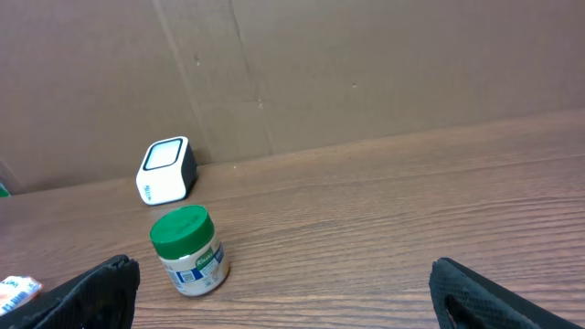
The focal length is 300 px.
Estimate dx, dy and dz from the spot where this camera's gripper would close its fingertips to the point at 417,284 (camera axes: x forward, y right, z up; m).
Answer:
(0.192, 0.124, -0.083)

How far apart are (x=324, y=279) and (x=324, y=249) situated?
1.82 inches

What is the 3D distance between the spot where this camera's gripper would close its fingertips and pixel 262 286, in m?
0.259

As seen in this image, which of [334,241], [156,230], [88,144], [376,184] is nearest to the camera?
[156,230]

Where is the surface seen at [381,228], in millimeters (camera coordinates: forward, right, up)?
(369, 114, -81)

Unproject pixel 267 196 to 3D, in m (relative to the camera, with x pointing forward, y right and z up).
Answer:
(0.502, -0.038, -0.057)

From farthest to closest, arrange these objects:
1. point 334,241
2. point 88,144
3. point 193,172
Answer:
point 88,144 > point 193,172 > point 334,241

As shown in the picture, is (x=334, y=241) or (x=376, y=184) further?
(x=376, y=184)

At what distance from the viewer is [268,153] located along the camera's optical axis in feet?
2.178

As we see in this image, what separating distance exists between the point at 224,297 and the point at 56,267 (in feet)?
1.043

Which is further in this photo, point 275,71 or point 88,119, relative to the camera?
point 88,119

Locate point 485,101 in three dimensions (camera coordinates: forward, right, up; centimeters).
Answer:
(54.9, 36.6, 11.4)

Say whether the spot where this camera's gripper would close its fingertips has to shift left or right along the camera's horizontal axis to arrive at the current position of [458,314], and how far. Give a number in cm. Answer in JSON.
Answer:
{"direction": "right", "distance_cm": 4.7}

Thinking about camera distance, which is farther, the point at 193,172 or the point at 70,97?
the point at 70,97

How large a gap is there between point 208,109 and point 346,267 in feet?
1.480

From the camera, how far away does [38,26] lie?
60.2 centimetres

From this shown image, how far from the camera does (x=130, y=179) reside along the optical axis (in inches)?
28.52

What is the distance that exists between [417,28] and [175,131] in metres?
0.529

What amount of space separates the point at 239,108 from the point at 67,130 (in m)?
0.449

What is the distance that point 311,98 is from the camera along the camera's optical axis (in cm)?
59.1

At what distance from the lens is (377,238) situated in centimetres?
35.6

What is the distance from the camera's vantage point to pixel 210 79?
1.974ft

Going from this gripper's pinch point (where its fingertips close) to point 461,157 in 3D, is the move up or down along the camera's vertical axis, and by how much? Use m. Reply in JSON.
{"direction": "up", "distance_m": 0.044}

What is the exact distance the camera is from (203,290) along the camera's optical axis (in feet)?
1.085

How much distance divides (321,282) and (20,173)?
92.7 cm

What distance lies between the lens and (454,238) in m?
0.327

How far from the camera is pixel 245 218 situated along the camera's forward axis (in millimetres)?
457
